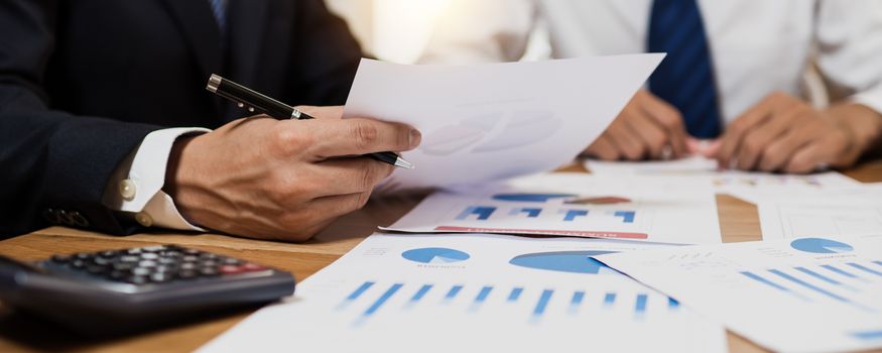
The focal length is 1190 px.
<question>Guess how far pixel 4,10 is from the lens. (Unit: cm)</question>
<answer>Roughly 85.6cm.</answer>
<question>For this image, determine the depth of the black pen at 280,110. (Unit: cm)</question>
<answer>Looks like 73.7cm.</answer>
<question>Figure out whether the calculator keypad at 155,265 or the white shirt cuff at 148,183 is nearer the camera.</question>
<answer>The calculator keypad is nearer the lens.</answer>
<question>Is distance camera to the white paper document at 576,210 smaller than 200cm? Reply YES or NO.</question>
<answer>YES</answer>
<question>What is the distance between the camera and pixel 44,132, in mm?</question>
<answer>It's 768mm away.</answer>
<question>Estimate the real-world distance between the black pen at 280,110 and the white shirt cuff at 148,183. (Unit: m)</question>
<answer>My estimate is 0.094m.</answer>
